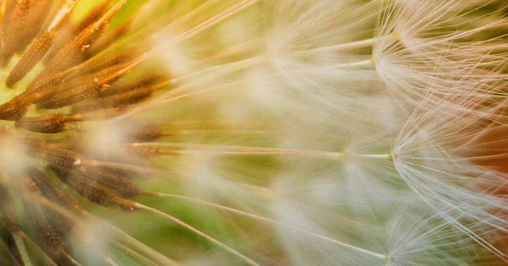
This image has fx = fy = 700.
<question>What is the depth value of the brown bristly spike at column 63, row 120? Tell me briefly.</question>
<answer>Roughly 2.6 cm.</answer>
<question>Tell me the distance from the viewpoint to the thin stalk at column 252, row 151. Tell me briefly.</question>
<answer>Around 2.7 cm.</answer>
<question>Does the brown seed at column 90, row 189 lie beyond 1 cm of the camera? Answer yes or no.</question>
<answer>yes</answer>
